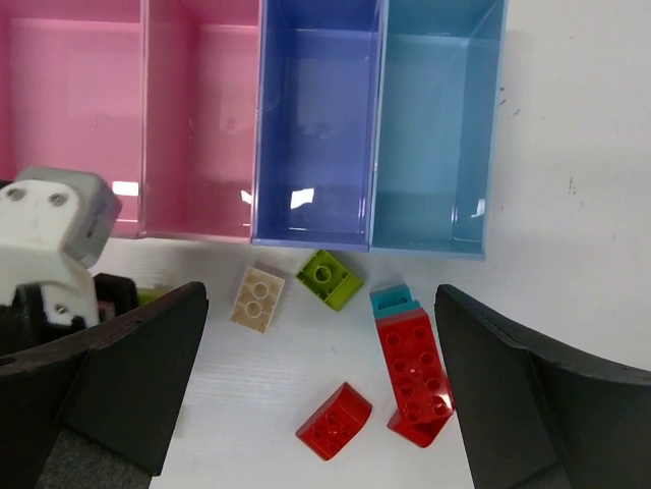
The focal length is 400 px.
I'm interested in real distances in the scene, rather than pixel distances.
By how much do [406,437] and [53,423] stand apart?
0.302 metres

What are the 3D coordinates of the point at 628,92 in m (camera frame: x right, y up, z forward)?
(0.230, 0.117, 0.309)

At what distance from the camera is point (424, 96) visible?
1.022 ft

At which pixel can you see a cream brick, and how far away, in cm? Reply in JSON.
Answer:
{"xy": [258, 299], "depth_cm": 31.2}

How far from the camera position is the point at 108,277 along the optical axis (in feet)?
0.704

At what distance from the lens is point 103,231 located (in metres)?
0.195

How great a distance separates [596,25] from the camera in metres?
0.305

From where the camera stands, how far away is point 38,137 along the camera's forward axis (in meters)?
0.324

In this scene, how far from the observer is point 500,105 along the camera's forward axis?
0.313 metres

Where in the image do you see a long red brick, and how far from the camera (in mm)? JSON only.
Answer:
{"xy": [413, 375], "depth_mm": 234}

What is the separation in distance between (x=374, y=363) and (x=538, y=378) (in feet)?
0.890

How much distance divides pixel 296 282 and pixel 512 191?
7.45 inches

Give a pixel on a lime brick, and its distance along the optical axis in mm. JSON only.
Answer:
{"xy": [330, 278], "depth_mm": 311}

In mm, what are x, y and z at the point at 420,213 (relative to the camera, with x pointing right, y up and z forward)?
(69, 22, 319)

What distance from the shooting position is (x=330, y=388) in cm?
33.7

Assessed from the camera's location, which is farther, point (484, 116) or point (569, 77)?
point (569, 77)

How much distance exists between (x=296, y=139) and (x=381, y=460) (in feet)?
0.919

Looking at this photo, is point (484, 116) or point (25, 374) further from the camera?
point (484, 116)

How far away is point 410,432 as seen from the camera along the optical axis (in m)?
0.316

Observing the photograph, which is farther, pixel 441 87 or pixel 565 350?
pixel 441 87

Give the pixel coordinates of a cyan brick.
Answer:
(395,301)
